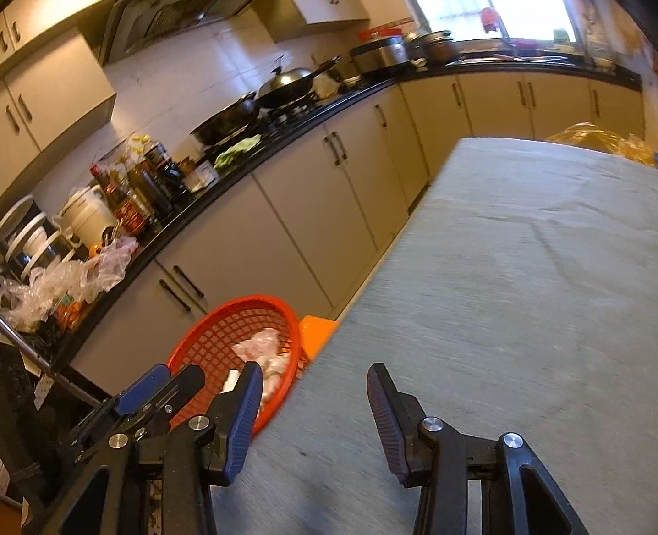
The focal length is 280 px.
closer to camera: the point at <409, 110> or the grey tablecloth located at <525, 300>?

the grey tablecloth located at <525, 300>

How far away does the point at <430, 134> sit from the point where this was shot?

147.8 cm

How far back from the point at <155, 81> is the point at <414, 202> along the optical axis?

72.9 cm

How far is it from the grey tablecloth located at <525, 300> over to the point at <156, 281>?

76.7 cm

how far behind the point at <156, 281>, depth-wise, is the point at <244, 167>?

14.4 cm

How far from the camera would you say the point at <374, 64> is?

130.1 cm

